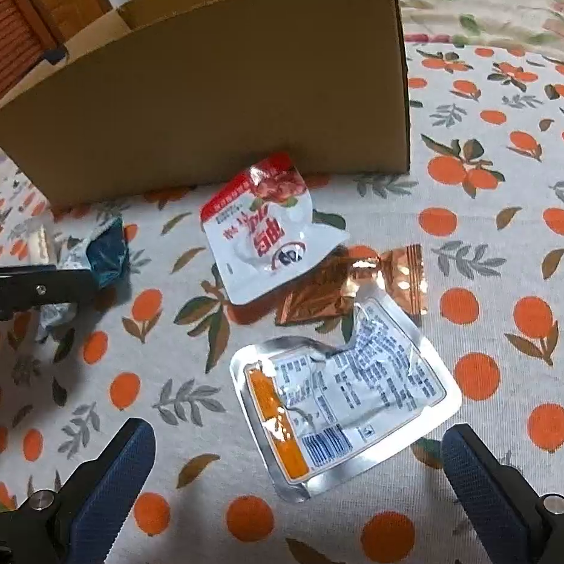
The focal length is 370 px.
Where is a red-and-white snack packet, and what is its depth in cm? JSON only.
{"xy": [262, 233], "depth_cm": 19.0}
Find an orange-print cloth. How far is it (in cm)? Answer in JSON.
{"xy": [561, 331], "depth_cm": 14.3}
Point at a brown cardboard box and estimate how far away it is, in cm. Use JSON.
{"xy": [218, 69], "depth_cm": 15.7}
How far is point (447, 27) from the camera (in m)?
0.36
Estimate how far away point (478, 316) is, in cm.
15.8
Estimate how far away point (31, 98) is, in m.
0.17
